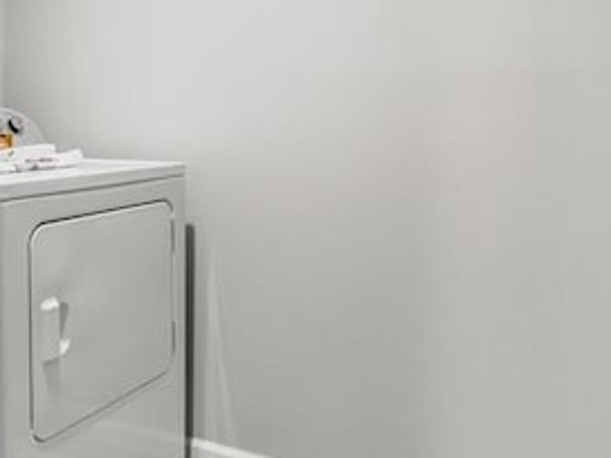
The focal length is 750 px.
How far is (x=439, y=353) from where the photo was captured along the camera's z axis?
2.06 meters

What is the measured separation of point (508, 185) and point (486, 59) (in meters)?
0.31

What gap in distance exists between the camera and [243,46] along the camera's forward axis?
2146mm

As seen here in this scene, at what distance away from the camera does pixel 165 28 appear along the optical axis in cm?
224

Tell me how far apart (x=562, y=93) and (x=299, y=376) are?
1.02 m

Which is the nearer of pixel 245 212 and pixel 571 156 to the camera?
pixel 571 156

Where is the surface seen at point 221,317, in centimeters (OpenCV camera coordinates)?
(-26, 26, 229)

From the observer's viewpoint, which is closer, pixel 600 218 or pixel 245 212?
pixel 600 218

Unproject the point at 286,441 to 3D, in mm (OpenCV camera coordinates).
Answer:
(-69, 603, 2249)

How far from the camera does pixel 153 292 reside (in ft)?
6.78

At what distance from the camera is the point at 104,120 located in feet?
7.76

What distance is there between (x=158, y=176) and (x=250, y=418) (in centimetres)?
78

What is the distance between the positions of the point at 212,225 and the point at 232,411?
0.56 metres

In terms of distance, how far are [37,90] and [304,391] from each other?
1.33 m

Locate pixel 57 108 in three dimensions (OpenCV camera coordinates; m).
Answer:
(-0.85, -0.41, 2.43)

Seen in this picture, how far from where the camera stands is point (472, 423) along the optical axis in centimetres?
204

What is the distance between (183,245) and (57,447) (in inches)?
28.0

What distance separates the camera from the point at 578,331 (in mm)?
1930

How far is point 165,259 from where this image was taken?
6.94 ft

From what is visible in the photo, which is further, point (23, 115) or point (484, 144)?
point (23, 115)

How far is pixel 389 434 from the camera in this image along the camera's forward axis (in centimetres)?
212
